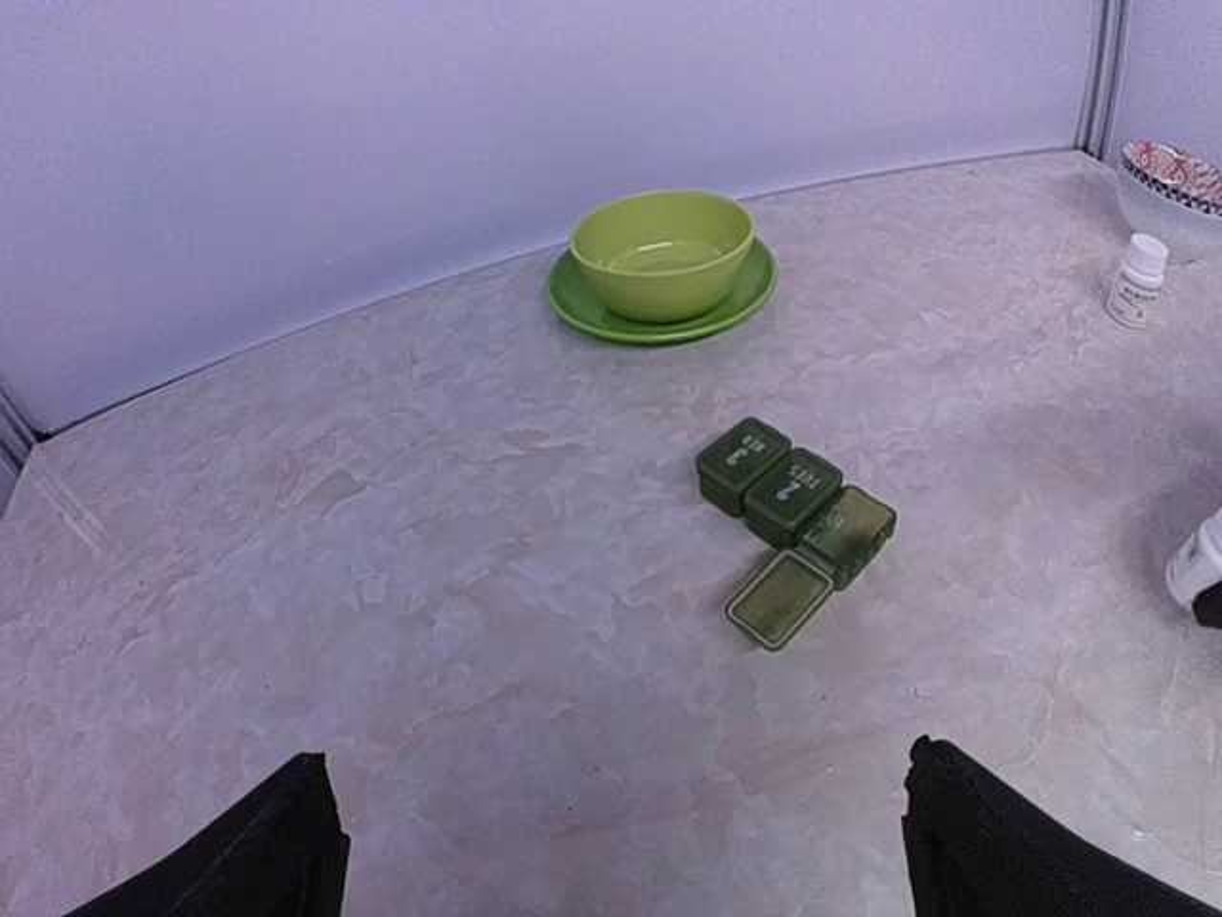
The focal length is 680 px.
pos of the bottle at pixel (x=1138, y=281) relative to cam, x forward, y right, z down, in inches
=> (13.2, 13.5, -4.6)
